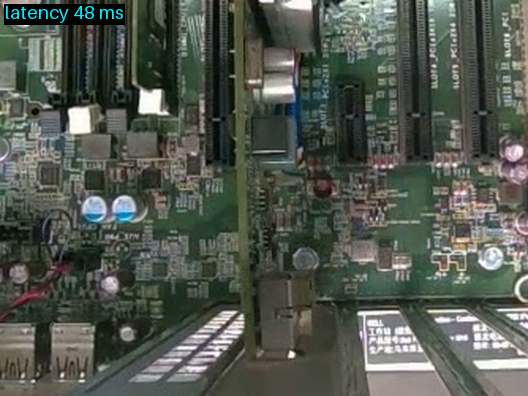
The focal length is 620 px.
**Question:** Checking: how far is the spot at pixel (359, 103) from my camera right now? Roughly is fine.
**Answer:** 191 mm

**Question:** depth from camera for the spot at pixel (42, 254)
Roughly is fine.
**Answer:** 208 mm

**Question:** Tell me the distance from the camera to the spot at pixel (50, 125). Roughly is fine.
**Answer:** 192 mm

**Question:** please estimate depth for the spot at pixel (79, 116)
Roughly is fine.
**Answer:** 189 mm

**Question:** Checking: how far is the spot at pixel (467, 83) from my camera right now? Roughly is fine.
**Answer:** 191 mm

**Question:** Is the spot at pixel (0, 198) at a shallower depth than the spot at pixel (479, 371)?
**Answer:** No

